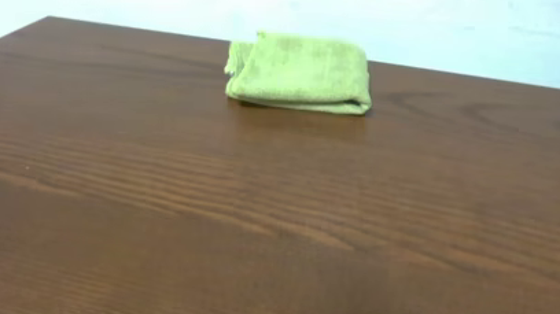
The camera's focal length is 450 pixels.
The camera's distance to the lime-green cloth comes out to 47.3 centimetres.
The estimate for the length of the lime-green cloth is 15.7 centimetres.
